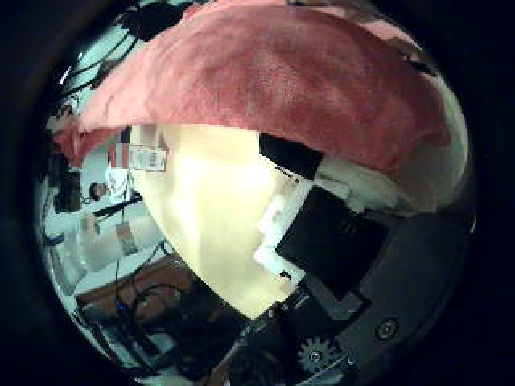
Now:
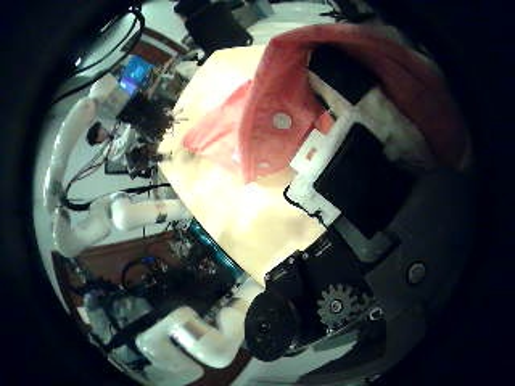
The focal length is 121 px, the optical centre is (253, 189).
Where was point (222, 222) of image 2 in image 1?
[193, 247]
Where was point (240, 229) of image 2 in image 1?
[223, 261]
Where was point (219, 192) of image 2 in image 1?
[171, 187]
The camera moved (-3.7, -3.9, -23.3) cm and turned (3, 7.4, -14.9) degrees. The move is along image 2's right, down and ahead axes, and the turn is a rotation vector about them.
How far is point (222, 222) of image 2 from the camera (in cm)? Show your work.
Match in image 1: (193, 247)
Lens distortion: too large to triangulate
Depth ~ 38.2 cm
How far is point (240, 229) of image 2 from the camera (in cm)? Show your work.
Match in image 1: (223, 261)
Lens distortion: too large to triangulate
Depth ~ 35.4 cm
